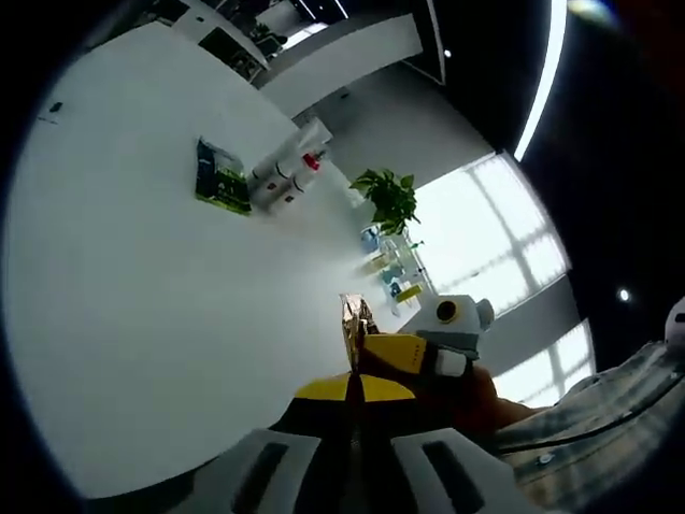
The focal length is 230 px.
Out of the potted plant at (387, 197) and the green packet at (220, 176), closest to the camera is the green packet.
The potted plant at (387, 197) and the surface at (360, 266) sit about 48 cm from each other.
Taking depth into account, the surface at (245, 339) and the green packet at (220, 176) are 26 cm apart.
The vector from the surface at (461, 151) to the surface at (533, 254) has a length of 151 cm.
Straight-line distance, the surface at (356, 267) to the surface at (500, 324): 220 cm.
From the look of it, the surface at (360, 266) is 81 cm from the camera.
